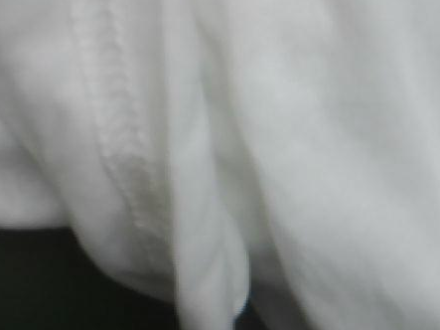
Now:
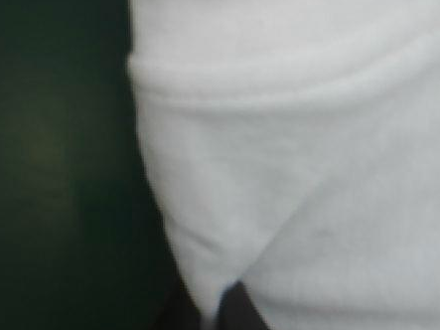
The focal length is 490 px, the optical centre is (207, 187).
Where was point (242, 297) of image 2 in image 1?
on the gripper
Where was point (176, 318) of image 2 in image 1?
on the gripper
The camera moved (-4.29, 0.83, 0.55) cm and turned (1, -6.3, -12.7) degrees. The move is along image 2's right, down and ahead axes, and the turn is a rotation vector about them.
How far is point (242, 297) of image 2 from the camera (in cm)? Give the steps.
Match in image 1: it moves with the camera, so can't triangulate
Estimated depth ≈ 10.5 cm
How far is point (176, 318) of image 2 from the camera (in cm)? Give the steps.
Match in image 1: it moves with the camera, so can't triangulate
Estimated depth ≈ 9.6 cm
